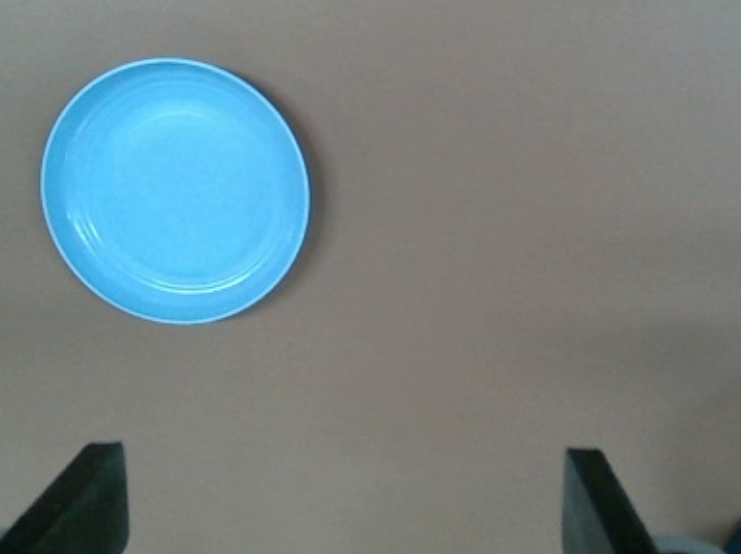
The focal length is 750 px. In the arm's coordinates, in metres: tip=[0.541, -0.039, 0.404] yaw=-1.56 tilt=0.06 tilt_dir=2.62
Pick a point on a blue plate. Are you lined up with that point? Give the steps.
Blue plate: pixel (178, 189)
Going straight down, the gripper lands at: (396, 187)
Offset right in the picture ~ -0.165 m
Offset up in the picture ~ 0.000 m
Picture right, in the arm's axes = (cos(yaw), sin(yaw)) = (cos(-1.56), sin(-1.56)) = (0.011, -1.000)
Picture up, in the arm's axes = (-sin(yaw), cos(yaw)) = (1.000, 0.011)
Move = offset right * picture right + offset up * picture up = -0.165 * (0.011, -1.000) + 0.000 * (1.000, 0.011) = (-0.002, 0.165) m
Goal = tip + move = (0.541, -0.039) + (-0.002, 0.165) = (0.539, 0.126) m
Length of the move = sqrt((-0.002)**2 + 0.165**2) = 0.165 m
Lined up (within 0.02 m)? 0.165 >= 0.02, so no
